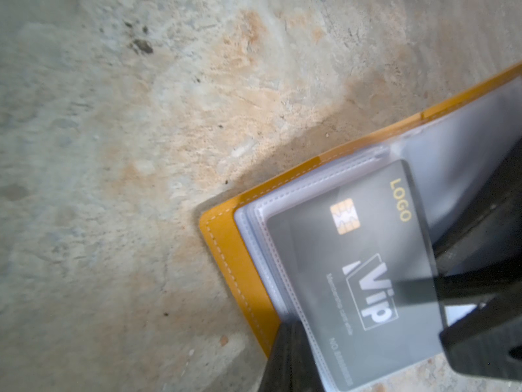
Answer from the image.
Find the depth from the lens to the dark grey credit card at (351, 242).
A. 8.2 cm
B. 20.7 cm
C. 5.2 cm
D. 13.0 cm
A
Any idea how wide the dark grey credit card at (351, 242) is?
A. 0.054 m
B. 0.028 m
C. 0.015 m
A
